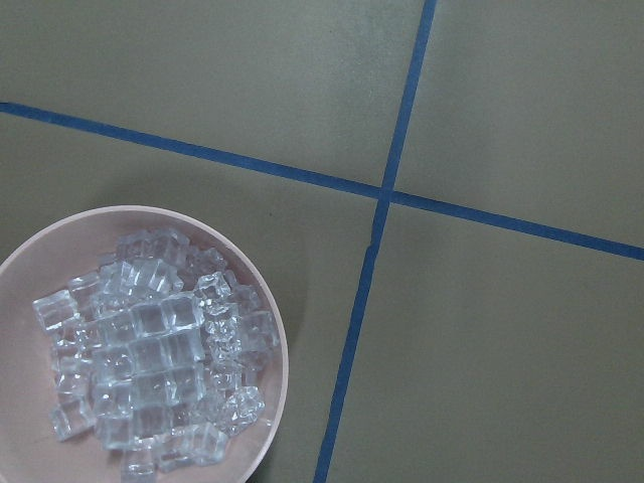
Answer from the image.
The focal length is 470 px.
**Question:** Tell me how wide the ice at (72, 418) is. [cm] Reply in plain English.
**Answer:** About 2.8cm, judging by the image.

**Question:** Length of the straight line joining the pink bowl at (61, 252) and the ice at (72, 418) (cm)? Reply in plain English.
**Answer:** About 12.1cm, straight-line.

